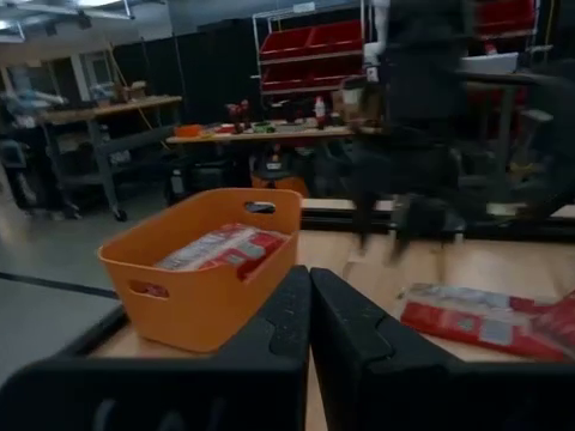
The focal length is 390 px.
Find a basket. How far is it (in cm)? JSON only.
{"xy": [188, 307], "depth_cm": 42.5}
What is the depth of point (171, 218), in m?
0.583
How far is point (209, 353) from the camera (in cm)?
46.3
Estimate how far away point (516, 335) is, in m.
0.433
